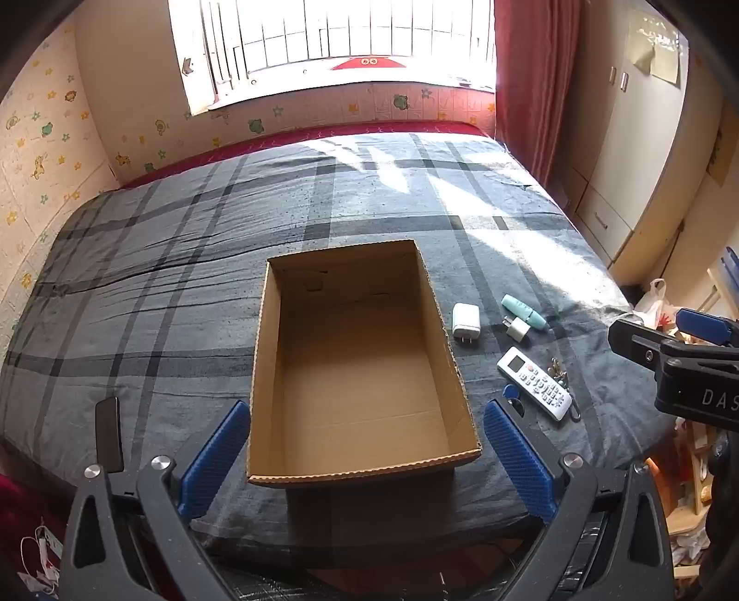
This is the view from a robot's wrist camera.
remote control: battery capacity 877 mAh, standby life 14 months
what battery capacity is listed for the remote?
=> 877 mAh
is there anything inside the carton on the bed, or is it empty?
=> empty
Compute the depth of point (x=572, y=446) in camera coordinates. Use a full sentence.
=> Point (x=572, y=446) is at a depth of 30.2 cm.
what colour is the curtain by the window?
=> red
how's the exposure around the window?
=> overexposed, blown out white
